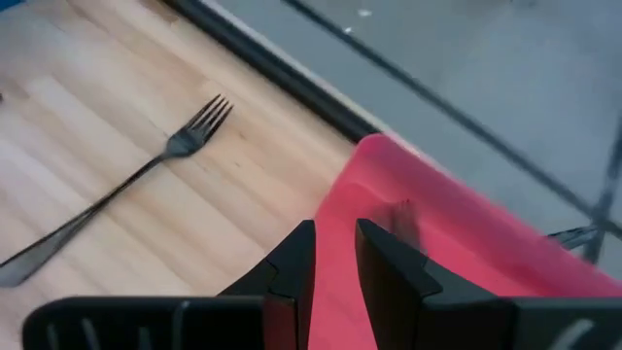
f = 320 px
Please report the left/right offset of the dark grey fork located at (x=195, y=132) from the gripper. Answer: left by 0.111 meters
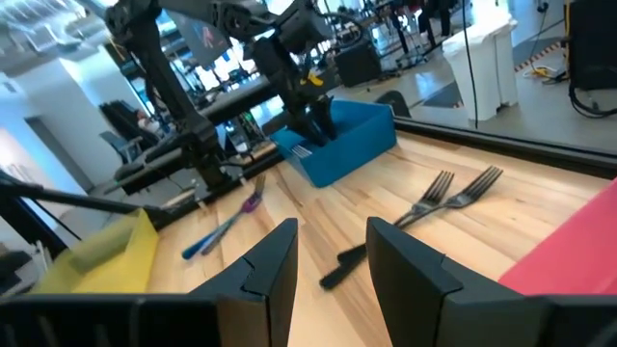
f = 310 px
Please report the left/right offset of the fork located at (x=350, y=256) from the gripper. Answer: right by 0.038 meters
